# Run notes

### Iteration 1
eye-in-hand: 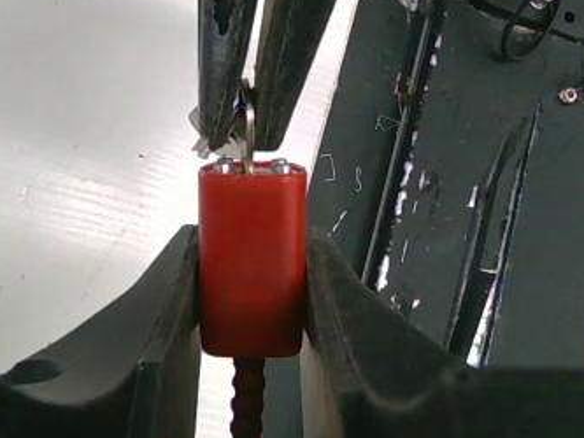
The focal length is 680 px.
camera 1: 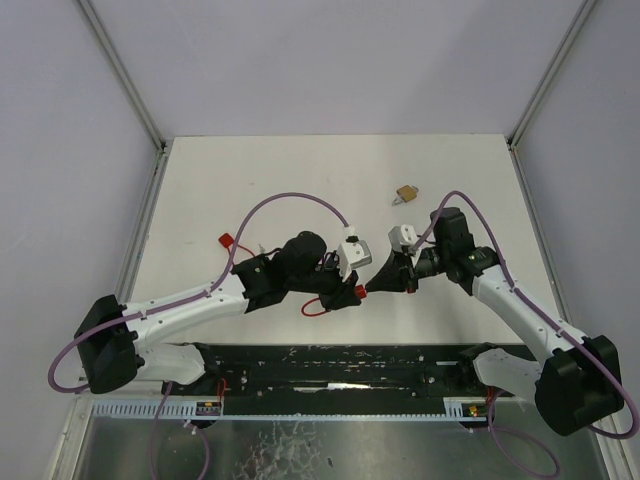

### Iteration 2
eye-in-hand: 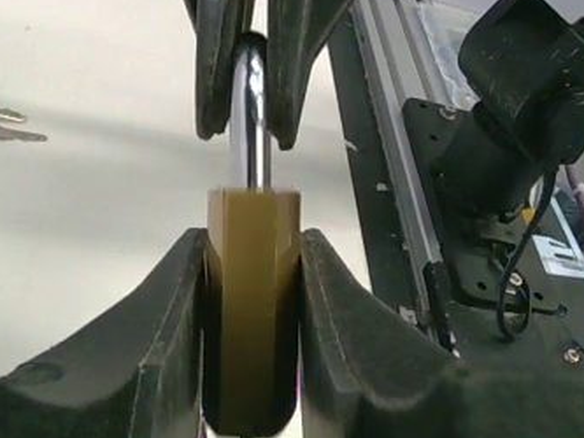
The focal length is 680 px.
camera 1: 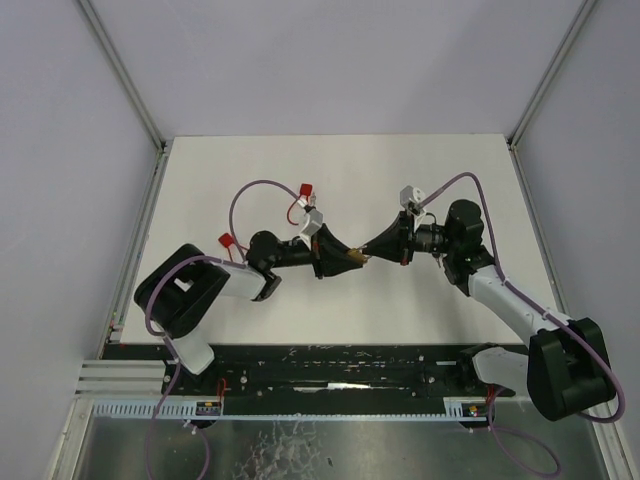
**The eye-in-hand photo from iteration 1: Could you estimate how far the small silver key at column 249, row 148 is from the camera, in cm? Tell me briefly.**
Looks like 11.5 centimetres.

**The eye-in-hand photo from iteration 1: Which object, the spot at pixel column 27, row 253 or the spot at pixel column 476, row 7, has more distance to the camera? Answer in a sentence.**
It would be the spot at pixel column 476, row 7.

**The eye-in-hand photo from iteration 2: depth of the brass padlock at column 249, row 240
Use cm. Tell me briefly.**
Somewhere near 10.8 centimetres.

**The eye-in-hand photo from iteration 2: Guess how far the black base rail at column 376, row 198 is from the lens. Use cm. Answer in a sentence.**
I'd estimate 48.1 centimetres.

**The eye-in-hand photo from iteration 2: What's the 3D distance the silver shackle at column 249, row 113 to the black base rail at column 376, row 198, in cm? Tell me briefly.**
Just about 36.7 centimetres.

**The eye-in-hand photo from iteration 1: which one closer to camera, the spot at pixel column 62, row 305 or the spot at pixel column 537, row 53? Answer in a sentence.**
The spot at pixel column 62, row 305 is in front.

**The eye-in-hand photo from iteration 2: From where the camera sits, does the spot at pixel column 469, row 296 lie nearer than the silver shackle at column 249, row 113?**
Nope

